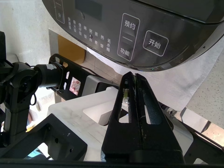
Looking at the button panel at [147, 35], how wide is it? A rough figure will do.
1 inch.
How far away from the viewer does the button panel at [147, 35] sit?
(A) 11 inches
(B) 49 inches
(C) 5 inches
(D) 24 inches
C
